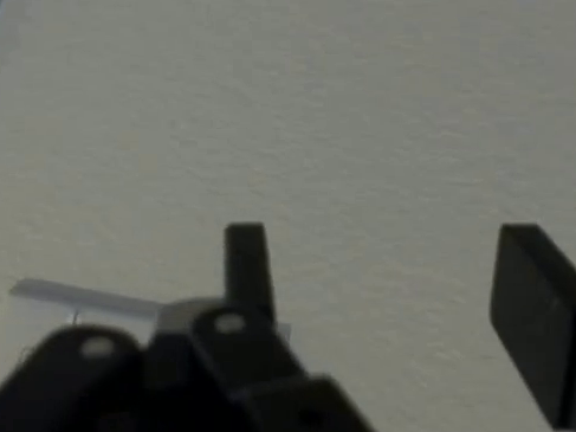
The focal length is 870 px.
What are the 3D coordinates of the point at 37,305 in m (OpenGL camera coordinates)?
(-0.100, -0.036, -0.339)

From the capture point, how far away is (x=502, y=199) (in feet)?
1.17

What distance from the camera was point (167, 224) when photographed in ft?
1.18

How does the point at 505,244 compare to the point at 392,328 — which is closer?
the point at 505,244

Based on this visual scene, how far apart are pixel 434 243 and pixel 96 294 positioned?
0.446 feet

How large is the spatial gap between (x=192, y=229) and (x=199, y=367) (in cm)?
24.0

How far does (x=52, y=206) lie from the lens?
36.6 cm

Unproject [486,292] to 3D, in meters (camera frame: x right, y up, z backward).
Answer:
(0.075, -0.029, -0.338)

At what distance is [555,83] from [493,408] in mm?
147

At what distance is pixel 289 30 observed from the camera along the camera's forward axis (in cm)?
40.4

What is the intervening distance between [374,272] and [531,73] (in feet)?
0.39

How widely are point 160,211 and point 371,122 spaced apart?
99 mm

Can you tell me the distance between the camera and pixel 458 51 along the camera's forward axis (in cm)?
39.2

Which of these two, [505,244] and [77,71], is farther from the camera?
[77,71]

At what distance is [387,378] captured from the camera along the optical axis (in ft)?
1.06

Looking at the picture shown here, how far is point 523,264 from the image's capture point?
0.511 ft

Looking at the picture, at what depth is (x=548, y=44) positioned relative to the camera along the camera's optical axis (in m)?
0.39

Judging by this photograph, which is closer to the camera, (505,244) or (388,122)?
(505,244)

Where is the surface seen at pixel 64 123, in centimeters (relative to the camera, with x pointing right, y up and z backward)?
(-10.2, 4.2, -38.7)

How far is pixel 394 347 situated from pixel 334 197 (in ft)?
0.22

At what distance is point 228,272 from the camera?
0.482 feet
